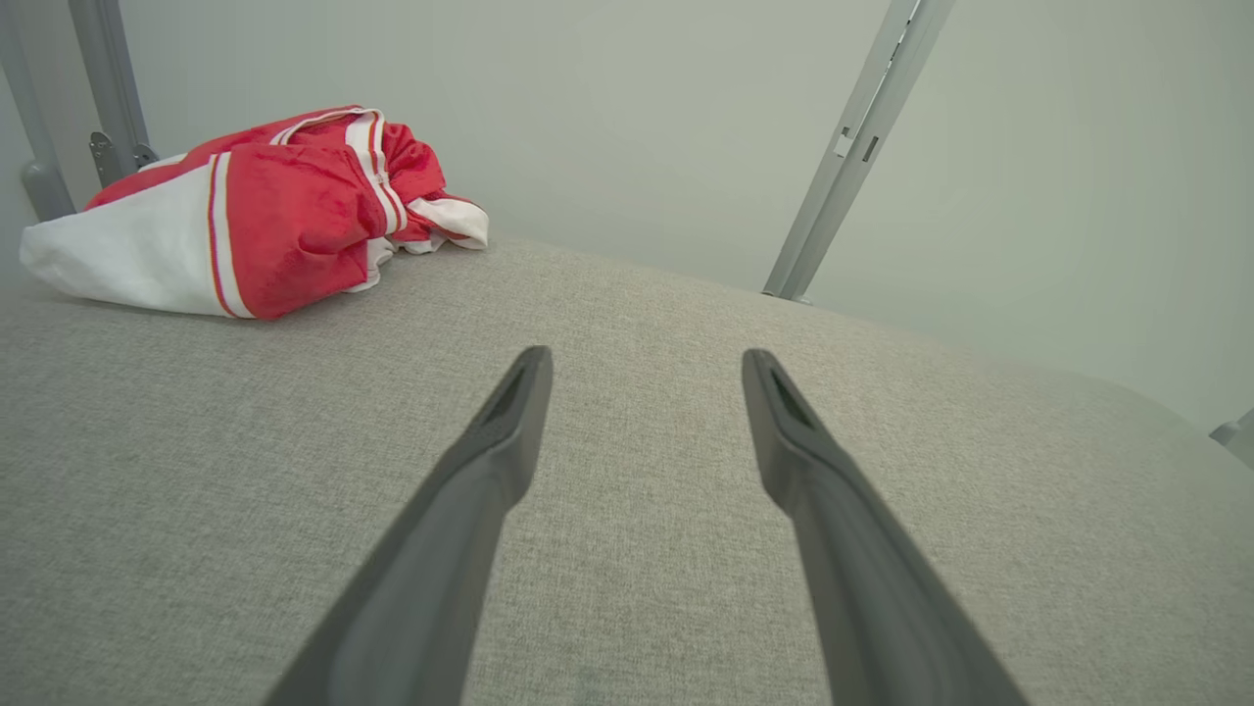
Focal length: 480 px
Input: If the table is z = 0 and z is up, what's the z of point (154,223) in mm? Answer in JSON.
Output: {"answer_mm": 43}
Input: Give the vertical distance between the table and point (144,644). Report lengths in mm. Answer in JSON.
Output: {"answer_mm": 0}
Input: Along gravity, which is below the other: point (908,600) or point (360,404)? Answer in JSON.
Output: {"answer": "point (360,404)"}
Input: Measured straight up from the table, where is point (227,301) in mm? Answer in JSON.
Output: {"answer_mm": 17}
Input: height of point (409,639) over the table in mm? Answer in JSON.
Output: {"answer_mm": 128}
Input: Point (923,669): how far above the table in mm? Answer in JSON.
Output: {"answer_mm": 143}
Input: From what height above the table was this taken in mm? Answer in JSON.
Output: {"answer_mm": 193}
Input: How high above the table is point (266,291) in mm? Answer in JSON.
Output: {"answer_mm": 26}
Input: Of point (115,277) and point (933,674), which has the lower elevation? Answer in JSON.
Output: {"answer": "point (115,277)"}
